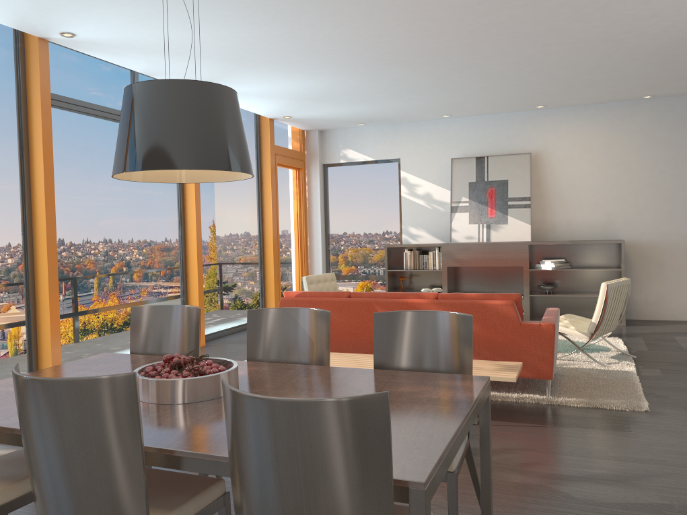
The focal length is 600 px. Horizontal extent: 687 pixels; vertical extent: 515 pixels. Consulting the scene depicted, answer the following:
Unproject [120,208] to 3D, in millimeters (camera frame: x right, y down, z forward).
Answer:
(-2396, -527, 6393)

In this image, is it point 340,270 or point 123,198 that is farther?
point 340,270

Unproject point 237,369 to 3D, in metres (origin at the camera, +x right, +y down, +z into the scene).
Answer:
(-0.45, 0.47, 2.51)

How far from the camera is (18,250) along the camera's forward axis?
5.23 m

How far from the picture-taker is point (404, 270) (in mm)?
9193

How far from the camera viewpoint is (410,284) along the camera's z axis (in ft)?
31.9

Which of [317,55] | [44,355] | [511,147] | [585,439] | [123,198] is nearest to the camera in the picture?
[585,439]

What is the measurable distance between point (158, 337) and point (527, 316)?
6313 mm

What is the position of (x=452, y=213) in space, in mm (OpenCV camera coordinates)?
(1692, -679, 9260)

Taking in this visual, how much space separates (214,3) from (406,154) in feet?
18.4

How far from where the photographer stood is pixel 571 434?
12.8 feet

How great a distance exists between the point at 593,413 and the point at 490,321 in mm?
975

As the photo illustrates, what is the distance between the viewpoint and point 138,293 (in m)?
6.65

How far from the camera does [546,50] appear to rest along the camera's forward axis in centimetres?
602

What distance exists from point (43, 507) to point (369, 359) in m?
3.13

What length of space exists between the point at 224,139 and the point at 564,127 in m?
7.72

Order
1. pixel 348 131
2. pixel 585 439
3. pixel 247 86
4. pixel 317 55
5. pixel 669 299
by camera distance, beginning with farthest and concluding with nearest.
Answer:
pixel 348 131 > pixel 669 299 > pixel 247 86 > pixel 317 55 > pixel 585 439

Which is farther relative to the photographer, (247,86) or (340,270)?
(340,270)

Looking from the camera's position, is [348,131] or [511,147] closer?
[511,147]

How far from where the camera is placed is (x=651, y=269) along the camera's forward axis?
336 inches

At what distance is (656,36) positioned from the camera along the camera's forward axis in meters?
5.64

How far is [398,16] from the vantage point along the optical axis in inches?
195

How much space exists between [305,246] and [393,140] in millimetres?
2329
